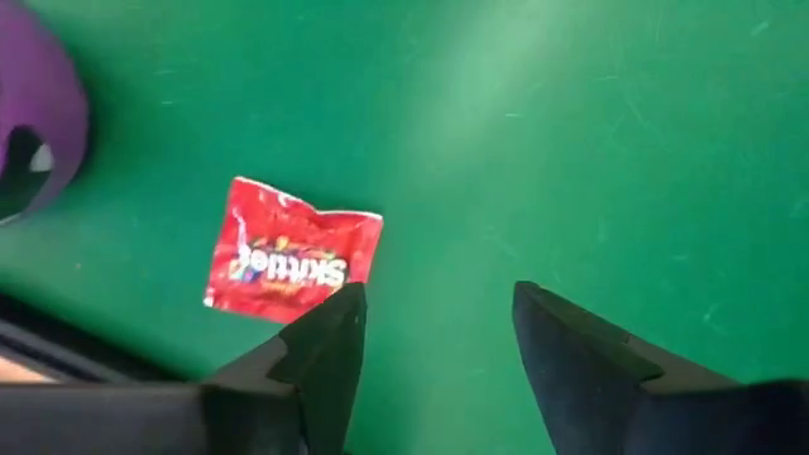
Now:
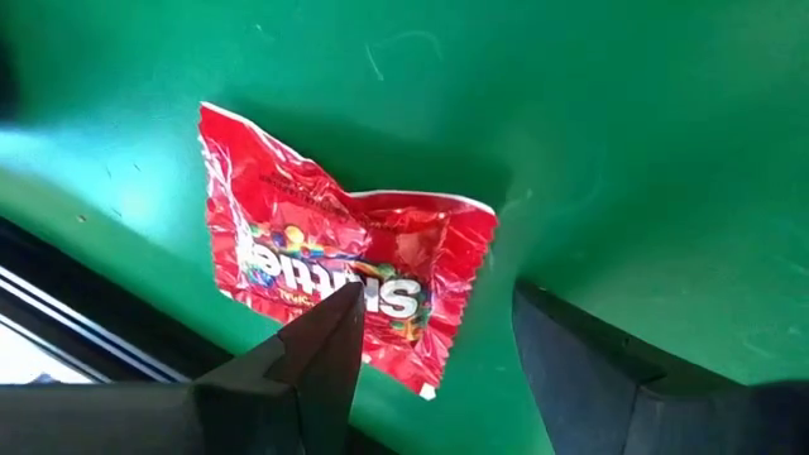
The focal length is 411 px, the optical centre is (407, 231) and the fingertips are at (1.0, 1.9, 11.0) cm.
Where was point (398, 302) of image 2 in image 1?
[335, 275]
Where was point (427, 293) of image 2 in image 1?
[349, 267]
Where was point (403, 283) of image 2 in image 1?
[338, 262]
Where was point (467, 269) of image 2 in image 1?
[369, 250]
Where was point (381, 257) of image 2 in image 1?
[329, 247]
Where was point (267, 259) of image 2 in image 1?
[259, 260]
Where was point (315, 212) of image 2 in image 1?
[297, 226]
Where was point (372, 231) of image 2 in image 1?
[326, 233]
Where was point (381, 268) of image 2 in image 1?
[328, 254]
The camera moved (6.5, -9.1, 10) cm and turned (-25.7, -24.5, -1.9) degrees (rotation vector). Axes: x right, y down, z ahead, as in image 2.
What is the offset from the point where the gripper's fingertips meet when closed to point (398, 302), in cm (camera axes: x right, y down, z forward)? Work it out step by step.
In image 1: (335, 275)
Lens distortion: small
With the camera's turn undone = (335, 275) rotated by (25.7, 24.5, 1.9) degrees = (520, 81)
Parallax in y = 81 - 302 = -221 px
Pixels from centre = 81 - 231 = -150 px
Depth = (focal length × move down - pixels from centre × move ahead) / parallax = (411 × (-9.1) - (-150) × 10) / (-221) = (-3740.1 - (-1500)) / (-221) = -2240.1 / (-221) = 10.1 cm
Right of the camera = (x - centre x) × depth / focal length = (398 - 407) × 10.1 / 411 = -0.2 cm
Down from the camera = (y - centre y) × depth / focal length = (302 - 231) × 10.1 / 411 = 1.7 cm
Offset = (right, down, depth) - fingertips = (-0.2, 1.7, 10.1) - (1.0, 1.9, 11.0) = (-1.2, -0.2, -0.9) cm
Would the fingertips close on that exact spot? yes
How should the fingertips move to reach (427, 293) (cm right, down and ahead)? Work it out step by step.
In image 1: (349, 267)
Lens distortion: small
With the camera's turn undone = (349, 267) rotated by (25.7, 24.5, 1.9) degrees = (536, 72)
Parallax in y = 72 - 293 = -221 px
Pixels from centre = 72 - 231 = -159 px
Depth = (focal length × move down - pixels from centre × move ahead) / parallax = (411 × (-9.1) - (-159) × 10) / (-221) = (-3740.1 - (-1590)) / (-221) = -2150.1 / (-221) = 9.7 cm
Right of the camera = (x - centre x) × depth / focal length = (427 - 407) × 9.7 / 411 = 0.5 cm
Down from the camera = (y - centre y) × depth / focal length = (293 - 231) × 9.7 / 411 = 1.5 cm
Offset = (right, down, depth) - fingertips = (0.5, 1.5, 9.7) - (1.0, 1.9, 11.0) = (-0.5, -0.4, -1.3) cm
Would the fingertips close on that exact spot? yes
